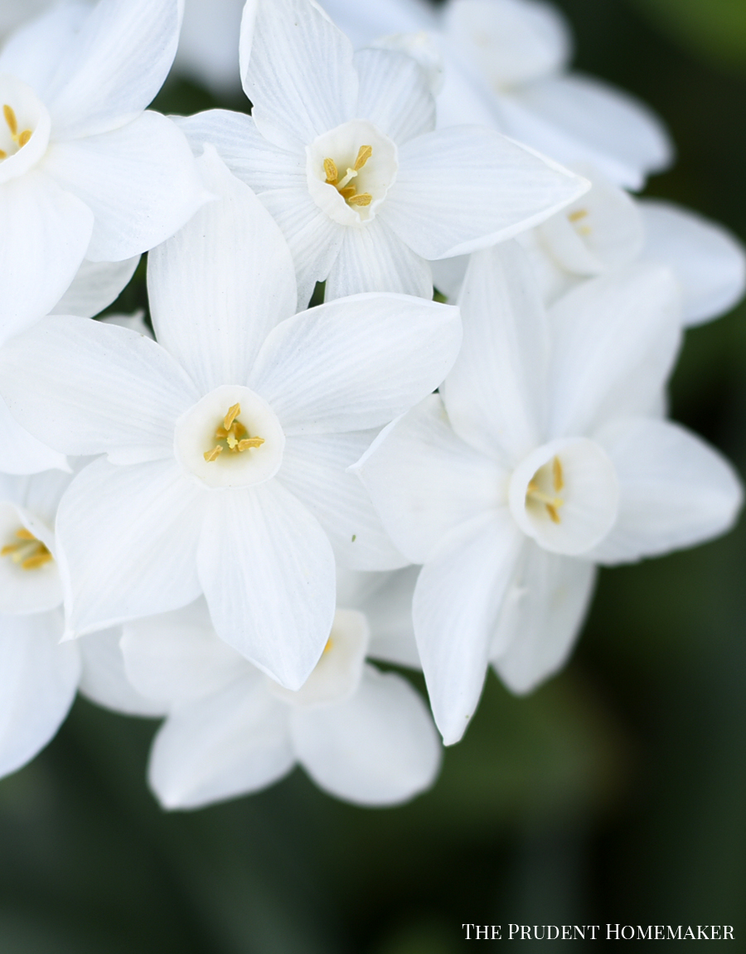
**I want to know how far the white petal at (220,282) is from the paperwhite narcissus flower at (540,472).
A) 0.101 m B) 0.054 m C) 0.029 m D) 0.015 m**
C)

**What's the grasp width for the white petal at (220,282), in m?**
0.009 m.

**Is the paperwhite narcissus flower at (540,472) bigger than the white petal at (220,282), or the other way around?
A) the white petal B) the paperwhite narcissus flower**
B)

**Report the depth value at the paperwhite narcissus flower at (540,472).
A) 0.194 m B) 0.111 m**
B)

